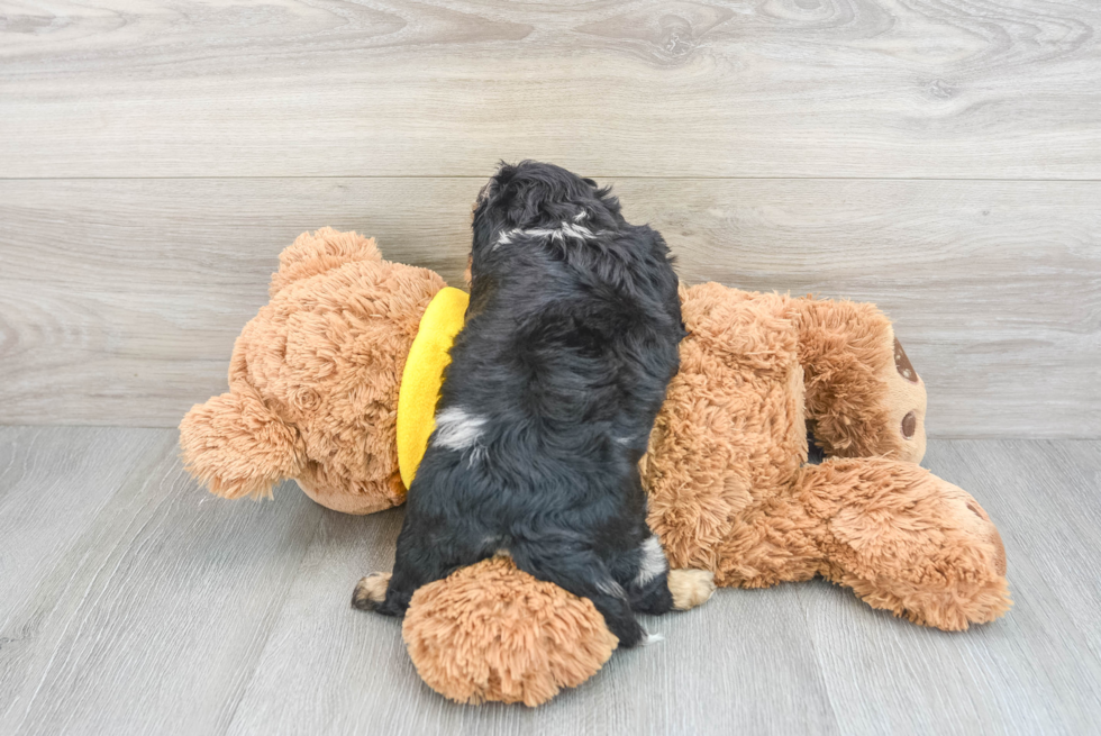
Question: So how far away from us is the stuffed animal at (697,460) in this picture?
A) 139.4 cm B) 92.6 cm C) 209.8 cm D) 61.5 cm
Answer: D

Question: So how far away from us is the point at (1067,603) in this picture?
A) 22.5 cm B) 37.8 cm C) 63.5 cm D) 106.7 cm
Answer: C

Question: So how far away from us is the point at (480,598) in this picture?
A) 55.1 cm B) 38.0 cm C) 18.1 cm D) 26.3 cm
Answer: A

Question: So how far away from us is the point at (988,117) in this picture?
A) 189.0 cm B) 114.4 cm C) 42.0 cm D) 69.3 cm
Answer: D

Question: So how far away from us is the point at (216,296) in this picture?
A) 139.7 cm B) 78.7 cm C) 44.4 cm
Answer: B

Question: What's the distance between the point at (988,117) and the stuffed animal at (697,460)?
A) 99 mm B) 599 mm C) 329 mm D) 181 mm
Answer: C

